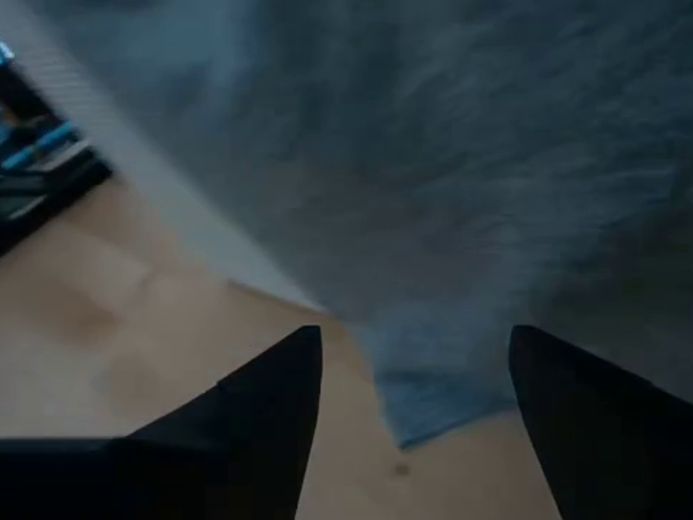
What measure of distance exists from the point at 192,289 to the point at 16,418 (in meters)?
0.13

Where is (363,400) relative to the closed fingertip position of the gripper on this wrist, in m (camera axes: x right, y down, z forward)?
(-0.008, 0.047, 0.111)

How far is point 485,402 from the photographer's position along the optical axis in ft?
0.65

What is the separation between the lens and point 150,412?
0.879 feet

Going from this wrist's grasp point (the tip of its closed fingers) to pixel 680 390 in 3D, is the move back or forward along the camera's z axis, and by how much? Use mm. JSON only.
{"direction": "forward", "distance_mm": 36}

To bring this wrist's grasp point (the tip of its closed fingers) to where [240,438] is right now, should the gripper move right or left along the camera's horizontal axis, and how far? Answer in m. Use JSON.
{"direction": "left", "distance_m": 0.029}

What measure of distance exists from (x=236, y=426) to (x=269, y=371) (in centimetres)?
1.8

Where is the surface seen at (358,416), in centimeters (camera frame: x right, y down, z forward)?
(0.6, 7.2, 21.6)

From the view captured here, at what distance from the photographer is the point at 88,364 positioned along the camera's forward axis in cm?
31.9

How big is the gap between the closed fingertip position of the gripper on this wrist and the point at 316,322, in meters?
0.17

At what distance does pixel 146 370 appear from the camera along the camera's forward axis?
29.5 cm

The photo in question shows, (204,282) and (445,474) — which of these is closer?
(445,474)

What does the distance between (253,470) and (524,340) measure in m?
0.06

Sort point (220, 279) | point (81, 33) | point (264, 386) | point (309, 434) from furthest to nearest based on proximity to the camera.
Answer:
point (220, 279)
point (81, 33)
point (309, 434)
point (264, 386)

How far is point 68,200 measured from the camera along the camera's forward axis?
0.53m

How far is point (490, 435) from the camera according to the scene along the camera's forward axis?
18.8cm

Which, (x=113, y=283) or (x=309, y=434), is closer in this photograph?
(x=309, y=434)

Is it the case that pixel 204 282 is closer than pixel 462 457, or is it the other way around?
pixel 462 457

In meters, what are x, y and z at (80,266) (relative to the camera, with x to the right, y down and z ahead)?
(-0.237, 0.006, 0.427)

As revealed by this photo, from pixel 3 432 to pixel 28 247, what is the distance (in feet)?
0.84

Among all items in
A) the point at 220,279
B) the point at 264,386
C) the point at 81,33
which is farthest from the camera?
the point at 220,279

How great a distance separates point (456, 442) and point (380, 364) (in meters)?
0.05

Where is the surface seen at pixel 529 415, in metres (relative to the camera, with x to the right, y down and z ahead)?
(0.037, 0.031, 0.091)

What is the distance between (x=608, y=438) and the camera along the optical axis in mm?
66

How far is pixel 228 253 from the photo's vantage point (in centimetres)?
26.8

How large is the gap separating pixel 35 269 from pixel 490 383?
0.44 meters

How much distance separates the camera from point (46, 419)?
0.968ft
